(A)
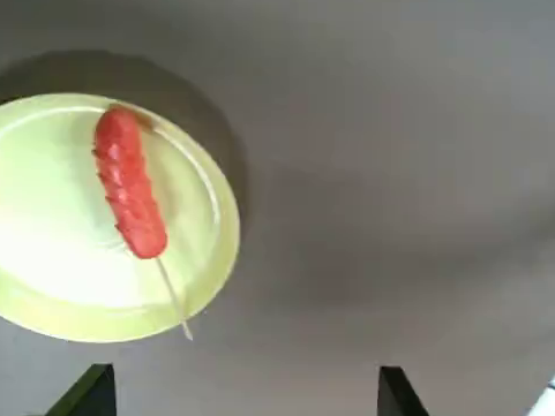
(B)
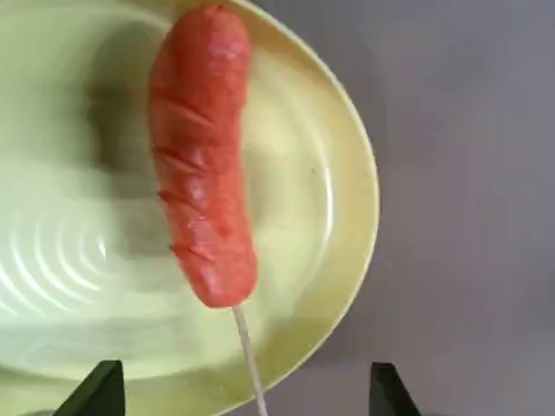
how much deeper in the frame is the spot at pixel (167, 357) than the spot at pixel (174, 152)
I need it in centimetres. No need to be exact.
7
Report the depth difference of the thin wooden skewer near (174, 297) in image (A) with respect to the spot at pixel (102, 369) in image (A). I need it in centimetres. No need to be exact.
20
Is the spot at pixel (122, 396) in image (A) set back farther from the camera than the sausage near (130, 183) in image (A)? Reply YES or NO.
YES
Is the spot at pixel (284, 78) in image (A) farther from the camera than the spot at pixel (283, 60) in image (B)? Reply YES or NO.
YES
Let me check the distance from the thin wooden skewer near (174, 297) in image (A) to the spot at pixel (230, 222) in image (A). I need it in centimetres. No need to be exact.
8
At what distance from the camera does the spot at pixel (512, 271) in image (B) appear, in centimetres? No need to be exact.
24
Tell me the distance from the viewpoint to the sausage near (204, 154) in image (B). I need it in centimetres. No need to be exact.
12
